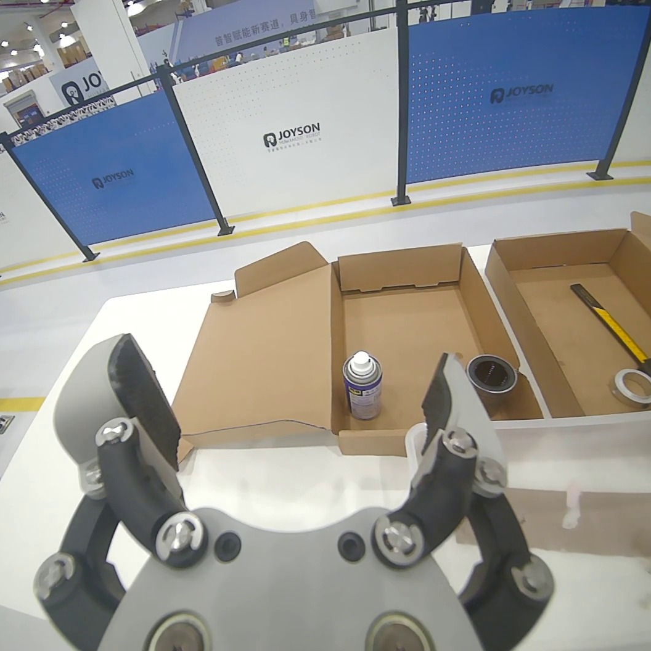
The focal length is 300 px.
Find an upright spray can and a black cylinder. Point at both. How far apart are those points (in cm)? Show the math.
Upright spray can: pixel (362, 384), depth ≈ 32.5 cm
Black cylinder: pixel (490, 377), depth ≈ 33.1 cm
Gap in the image plane ≈ 14.9 cm
Depth gap = 33.1 − 32.5 = 0.6 cm
Total distance = √(gap in the image plane² + depth gap²) = √(14.9² + 0.6²) = 14.9 cm
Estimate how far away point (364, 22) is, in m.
1.63
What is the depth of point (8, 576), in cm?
35.3
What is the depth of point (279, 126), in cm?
199.9
